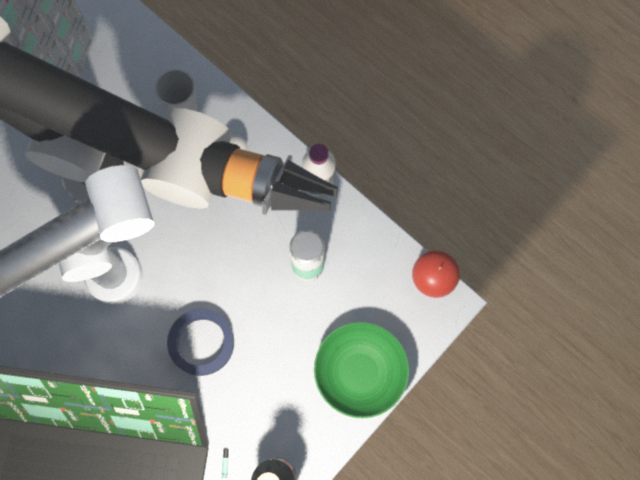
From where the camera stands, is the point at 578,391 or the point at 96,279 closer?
the point at 96,279

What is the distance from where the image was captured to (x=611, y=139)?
233.3 centimetres

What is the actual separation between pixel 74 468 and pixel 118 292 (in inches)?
10.89

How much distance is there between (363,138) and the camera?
7.645 ft

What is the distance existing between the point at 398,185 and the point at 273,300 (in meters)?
1.124

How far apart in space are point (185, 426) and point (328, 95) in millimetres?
1480

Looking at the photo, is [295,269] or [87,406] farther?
[295,269]

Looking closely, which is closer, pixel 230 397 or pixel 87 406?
pixel 87 406

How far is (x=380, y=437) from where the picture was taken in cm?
209.6

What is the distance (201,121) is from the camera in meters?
1.075

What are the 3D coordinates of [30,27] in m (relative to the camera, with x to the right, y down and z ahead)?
(-0.435, -0.320, 1.139)

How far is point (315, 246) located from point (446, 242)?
3.863 feet

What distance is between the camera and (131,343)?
122.5 cm

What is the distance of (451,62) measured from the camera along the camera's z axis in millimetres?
2400

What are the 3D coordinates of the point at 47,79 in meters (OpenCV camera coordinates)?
(-0.350, -0.206, 0.973)

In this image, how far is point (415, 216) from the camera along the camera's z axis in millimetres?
2265

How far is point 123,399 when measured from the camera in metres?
1.031

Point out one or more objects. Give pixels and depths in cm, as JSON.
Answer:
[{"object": "bottle", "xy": [320, 165], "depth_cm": 117.4}]
